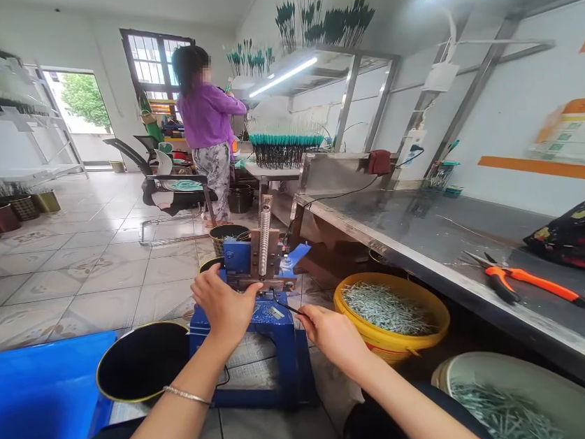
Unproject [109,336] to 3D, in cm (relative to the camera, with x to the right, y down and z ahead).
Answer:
(-65.2, 55.7, 67.8)

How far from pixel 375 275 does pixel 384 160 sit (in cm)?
57.5

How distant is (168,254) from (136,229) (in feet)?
2.29

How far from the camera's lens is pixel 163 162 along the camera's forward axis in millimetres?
1429

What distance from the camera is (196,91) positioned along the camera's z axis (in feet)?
4.39

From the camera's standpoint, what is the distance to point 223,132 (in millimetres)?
1563

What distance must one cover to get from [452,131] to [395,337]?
1.06 m

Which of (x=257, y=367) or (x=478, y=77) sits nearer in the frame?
(x=257, y=367)

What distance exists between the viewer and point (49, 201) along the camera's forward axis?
207.5cm

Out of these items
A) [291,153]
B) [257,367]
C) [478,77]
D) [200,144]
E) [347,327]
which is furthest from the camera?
[200,144]

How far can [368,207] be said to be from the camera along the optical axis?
3.660 feet

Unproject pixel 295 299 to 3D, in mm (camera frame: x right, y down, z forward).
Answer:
(12, 561, 1157)

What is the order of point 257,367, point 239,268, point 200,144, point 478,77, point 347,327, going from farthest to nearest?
1. point 200,144
2. point 478,77
3. point 257,367
4. point 239,268
5. point 347,327

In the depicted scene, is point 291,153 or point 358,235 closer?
point 358,235

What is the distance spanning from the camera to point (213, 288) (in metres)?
0.31

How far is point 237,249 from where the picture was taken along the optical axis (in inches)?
15.18

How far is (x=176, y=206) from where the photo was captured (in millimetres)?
1515

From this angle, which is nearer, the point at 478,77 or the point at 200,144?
the point at 478,77

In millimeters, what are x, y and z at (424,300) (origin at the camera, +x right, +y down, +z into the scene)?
(434, 364, 808)

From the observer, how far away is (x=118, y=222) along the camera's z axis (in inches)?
77.79

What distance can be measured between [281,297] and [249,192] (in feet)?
6.12

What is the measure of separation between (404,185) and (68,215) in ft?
10.11

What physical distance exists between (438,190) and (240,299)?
3.761 feet
